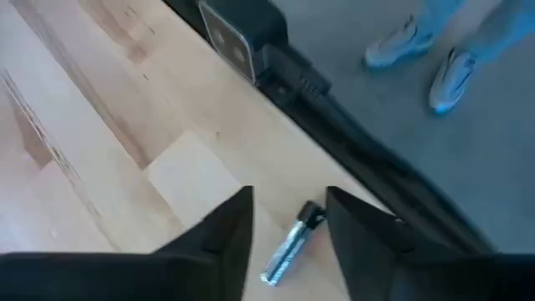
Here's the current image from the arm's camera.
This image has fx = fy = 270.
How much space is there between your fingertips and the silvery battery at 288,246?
Close to 5.6 cm.

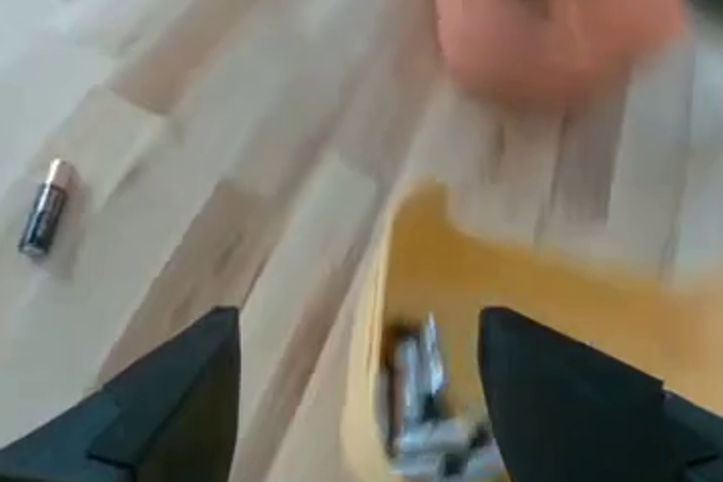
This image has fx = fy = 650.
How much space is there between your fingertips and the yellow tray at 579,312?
Close to 28.7 cm.

